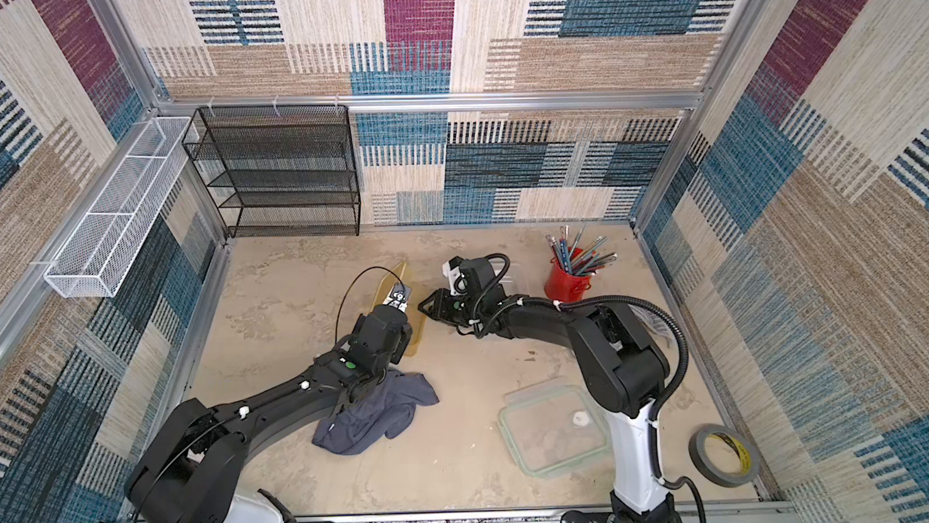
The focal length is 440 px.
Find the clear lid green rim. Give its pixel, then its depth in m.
(547, 427), 0.879 m
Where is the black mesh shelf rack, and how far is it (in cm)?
(270, 170), 111.7 cm
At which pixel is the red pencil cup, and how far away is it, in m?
(563, 285), 1.036 m
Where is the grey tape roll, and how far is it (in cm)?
(699, 437), 83.7 cm
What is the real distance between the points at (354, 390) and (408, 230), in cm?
69.9
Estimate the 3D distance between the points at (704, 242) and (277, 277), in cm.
103.4
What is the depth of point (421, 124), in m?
1.03
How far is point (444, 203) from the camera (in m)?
1.22
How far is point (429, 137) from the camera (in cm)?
105.9
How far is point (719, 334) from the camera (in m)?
0.96
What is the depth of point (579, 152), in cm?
110.0
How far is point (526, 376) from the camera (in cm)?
95.2
